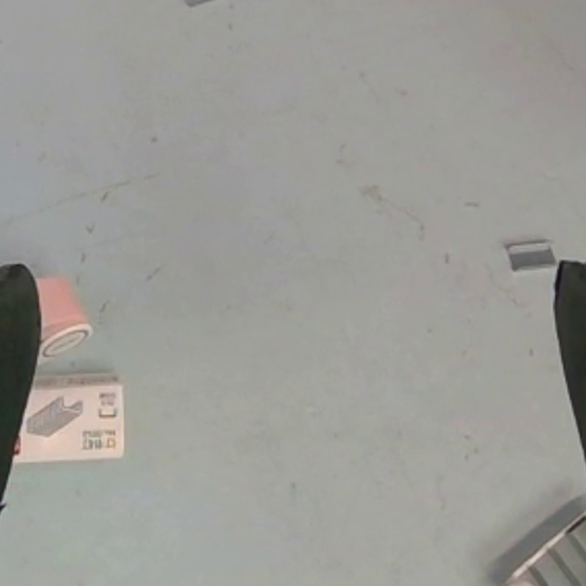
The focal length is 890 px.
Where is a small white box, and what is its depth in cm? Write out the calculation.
Pixel: (73, 419)
Edges: (67, 377), (70, 459)
Size in the image = sqrt((70 - 67)^2 + (459 - 377)^2) = 82 px
Physical size ≈ 3.3 cm
Depth = focal length * physical size / size in the image = 890 * 3.3 / 82 = 35.8 cm
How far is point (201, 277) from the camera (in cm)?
42.7
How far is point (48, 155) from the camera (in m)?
0.44
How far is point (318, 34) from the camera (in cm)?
51.7
